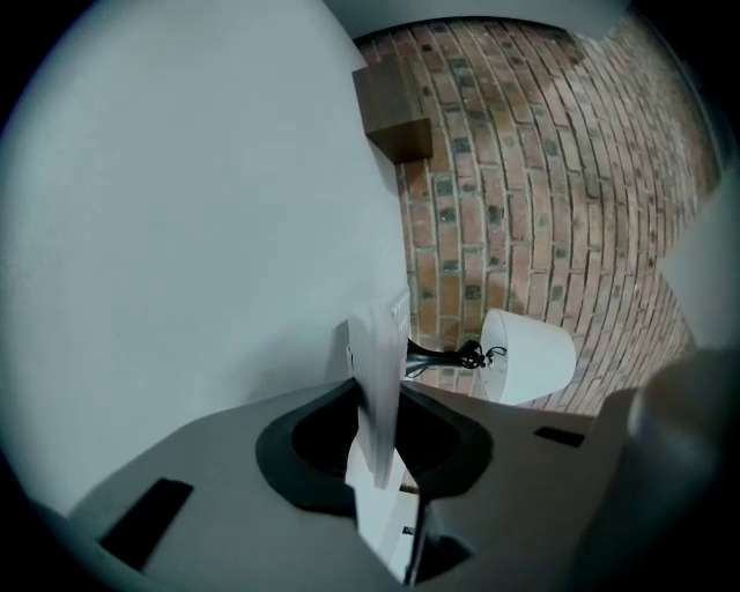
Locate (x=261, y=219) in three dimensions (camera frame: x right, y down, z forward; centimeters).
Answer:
(-6.0, -4.1, 8.3)

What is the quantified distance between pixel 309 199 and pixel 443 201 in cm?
36.0

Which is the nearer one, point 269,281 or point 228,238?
point 228,238

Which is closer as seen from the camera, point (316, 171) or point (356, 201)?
point (316, 171)

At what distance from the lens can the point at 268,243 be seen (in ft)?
0.290

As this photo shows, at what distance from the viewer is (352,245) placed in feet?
0.593

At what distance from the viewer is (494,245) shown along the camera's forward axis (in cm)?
35.3

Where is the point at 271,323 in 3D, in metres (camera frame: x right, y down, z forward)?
(-0.056, 0.016, 0.089)

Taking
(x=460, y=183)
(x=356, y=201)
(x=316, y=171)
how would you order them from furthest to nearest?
(x=460, y=183) > (x=356, y=201) > (x=316, y=171)

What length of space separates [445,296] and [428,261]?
0.101 meters

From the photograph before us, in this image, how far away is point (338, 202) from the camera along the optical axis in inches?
6.06

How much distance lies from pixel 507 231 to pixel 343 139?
0.389m

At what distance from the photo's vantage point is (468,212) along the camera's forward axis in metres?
0.353

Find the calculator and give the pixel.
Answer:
(374, 335)

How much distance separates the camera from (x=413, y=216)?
400 mm

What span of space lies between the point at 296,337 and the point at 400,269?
30.9 cm

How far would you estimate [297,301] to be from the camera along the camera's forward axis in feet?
0.356

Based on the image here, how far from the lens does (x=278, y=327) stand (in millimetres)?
93
